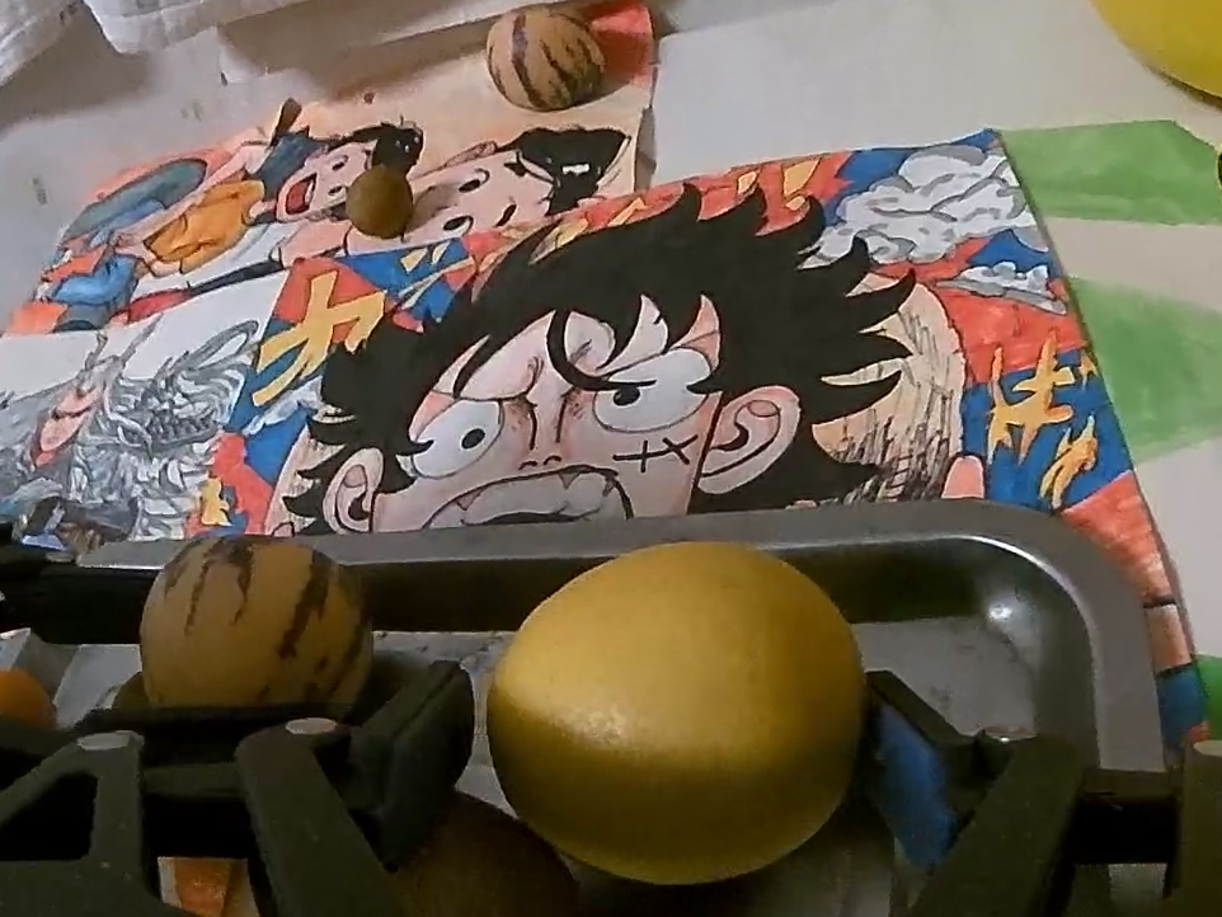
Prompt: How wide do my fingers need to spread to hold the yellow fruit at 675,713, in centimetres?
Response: 5.0

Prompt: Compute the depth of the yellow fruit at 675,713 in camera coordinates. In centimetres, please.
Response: 11.3

